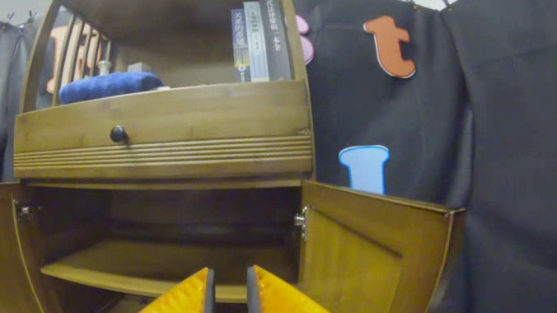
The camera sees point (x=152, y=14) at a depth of 58.5 cm.
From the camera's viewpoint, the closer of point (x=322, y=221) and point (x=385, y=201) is point (x=385, y=201).
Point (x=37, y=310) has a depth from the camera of 26.5 cm.
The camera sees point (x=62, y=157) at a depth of 31.1 cm.
